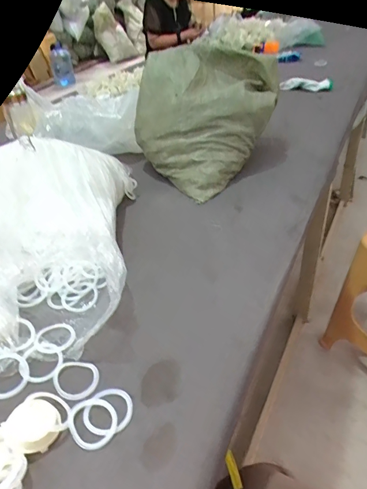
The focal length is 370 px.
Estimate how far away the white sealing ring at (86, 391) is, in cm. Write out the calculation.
Opposite edges: (52, 380), (98, 380)
Physical size ≈ 6.0 cm
Size in the image = 98 − 52 = 46 px
Distance from the camera = focal length × physical size / size in the image = 370 × 6.0 / 46 = 48.3 cm
